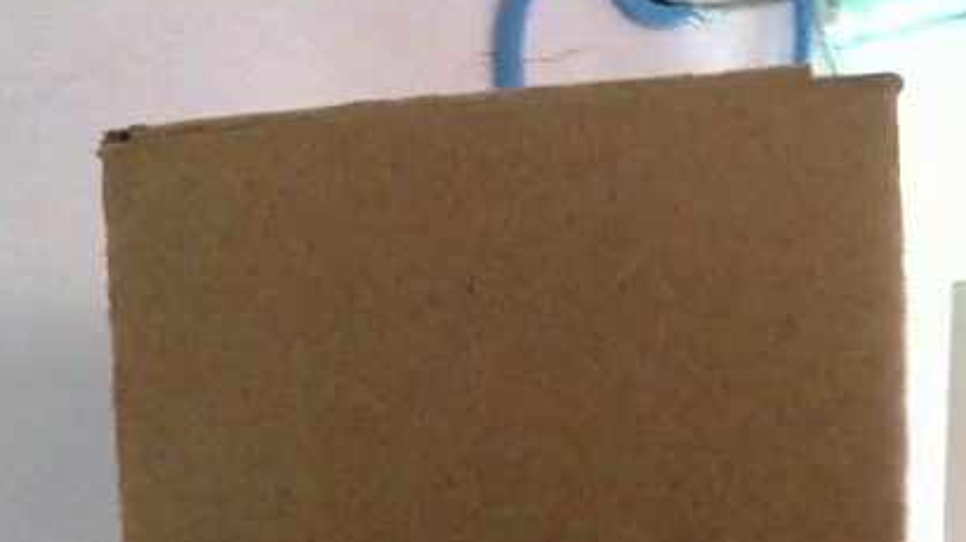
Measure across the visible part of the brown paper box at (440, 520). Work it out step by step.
Physical size ≈ 4.7 cm
Edge pixels: (126, 529), (903, 509)
Size in pixels = √((903 − 126)² + (529 − 509)²) = 777 px
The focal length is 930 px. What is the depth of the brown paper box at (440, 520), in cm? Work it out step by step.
Distance from the camera = focal length × physical size / size in pixels = 930 × 4.7 / 777 = 5.6 cm
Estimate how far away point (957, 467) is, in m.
0.691
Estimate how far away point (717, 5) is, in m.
0.414
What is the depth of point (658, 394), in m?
0.054
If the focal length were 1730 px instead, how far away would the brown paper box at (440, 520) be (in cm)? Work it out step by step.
Distance from the camera = focal length × physical size / size in pixels = 1730 × 4.7 / 777 = 10.5 cm
